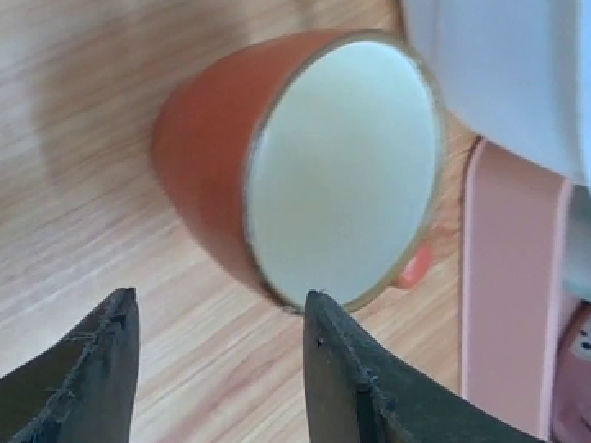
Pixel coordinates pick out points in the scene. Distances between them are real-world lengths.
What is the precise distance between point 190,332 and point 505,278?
14.4 cm

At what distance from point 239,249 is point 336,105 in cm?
3.8

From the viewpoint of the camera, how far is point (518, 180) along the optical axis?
0.277 metres

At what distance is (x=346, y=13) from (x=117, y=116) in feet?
0.281

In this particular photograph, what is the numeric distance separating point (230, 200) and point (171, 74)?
0.057 metres

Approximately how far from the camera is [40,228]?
0.548 ft

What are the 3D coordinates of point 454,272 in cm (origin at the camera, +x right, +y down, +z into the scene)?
(6.5, 2.1, 30.3)

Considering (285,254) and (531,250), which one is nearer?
(285,254)

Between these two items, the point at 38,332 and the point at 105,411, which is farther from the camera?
the point at 38,332

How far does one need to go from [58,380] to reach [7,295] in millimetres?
84

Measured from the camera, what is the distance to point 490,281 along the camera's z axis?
0.301 m

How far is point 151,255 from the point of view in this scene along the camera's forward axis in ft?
0.632

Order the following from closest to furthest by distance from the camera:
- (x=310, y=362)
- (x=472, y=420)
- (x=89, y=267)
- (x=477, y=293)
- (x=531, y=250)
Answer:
(x=472, y=420) → (x=310, y=362) → (x=89, y=267) → (x=531, y=250) → (x=477, y=293)

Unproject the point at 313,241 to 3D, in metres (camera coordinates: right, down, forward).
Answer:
(0.004, 0.004, 0.158)

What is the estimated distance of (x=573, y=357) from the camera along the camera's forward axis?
341 mm

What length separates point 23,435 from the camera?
2.81 inches

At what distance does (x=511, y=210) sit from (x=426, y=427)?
21.3 centimetres

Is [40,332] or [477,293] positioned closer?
[40,332]

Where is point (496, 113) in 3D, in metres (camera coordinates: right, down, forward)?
(0.059, -0.032, 0.217)

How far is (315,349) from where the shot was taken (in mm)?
126

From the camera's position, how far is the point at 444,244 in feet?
0.960

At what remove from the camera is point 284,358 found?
242 millimetres

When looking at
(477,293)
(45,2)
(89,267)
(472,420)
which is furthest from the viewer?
(477,293)
